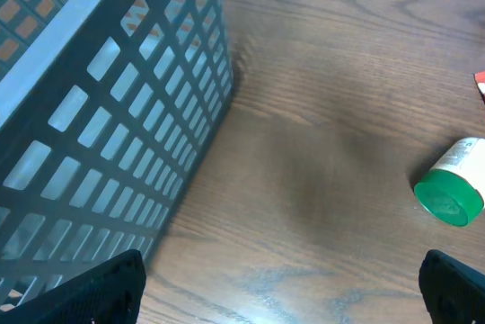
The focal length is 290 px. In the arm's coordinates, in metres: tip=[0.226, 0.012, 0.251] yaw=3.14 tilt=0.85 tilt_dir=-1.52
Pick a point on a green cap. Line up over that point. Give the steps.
Green cap: pixel (445, 194)
Going straight down, the gripper lands at: (291, 277)
Gap right in the picture ≈ 0.163 m
Gap up in the picture ≈ 0.079 m
Picture right, in the arm's axes = (cos(yaw), sin(yaw)) = (cos(3.14), sin(3.14)) = (-1.000, 0.002)
Picture up, in the arm's axes = (-sin(yaw), cos(yaw)) = (-0.002, -1.000)
Move = gap right * picture right + gap up * picture up = 0.163 * (-1.000, 0.002) + 0.079 * (-0.002, -1.000) = (-0.163, -0.079) m
New position = tip + move = (0.226, 0.012) + (-0.163, -0.079) = (0.063, -0.067) m
Distance to move = sqrt((-0.163)^2 + (-0.079)^2) = 0.181 m
Lined up already (within 0.02 m)? 0.181 >= 0.02, so no
